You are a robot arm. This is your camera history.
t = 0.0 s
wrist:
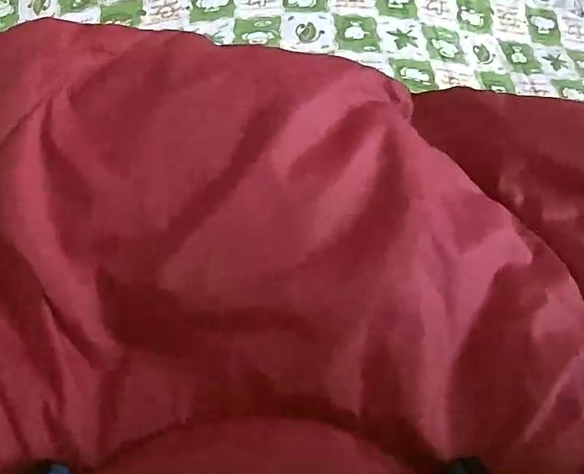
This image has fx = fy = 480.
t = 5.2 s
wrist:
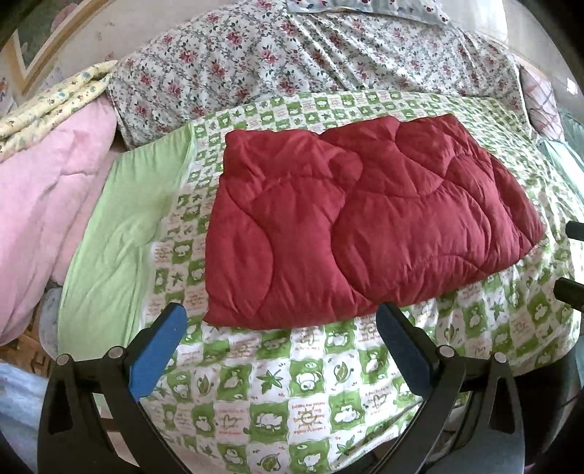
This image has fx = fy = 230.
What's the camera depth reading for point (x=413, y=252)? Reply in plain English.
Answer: 19.1 centimetres, roughly.
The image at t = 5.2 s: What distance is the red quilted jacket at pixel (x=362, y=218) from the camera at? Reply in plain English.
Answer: That's 22.0 centimetres.
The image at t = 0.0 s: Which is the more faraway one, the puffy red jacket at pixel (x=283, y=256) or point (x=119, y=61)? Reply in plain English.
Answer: Point (x=119, y=61) is deeper.
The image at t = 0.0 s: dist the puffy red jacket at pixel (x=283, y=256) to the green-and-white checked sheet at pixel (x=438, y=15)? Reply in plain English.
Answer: 38.9 centimetres or so.
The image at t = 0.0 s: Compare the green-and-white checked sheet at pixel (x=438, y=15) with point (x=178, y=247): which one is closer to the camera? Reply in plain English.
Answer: Point (x=178, y=247) is nearer.
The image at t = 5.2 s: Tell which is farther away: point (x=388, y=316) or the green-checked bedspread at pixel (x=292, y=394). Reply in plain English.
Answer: It's the green-checked bedspread at pixel (x=292, y=394).
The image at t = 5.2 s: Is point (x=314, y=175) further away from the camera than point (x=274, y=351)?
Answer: yes
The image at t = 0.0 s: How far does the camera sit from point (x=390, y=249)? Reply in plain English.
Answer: 10.3 centimetres, roughly.
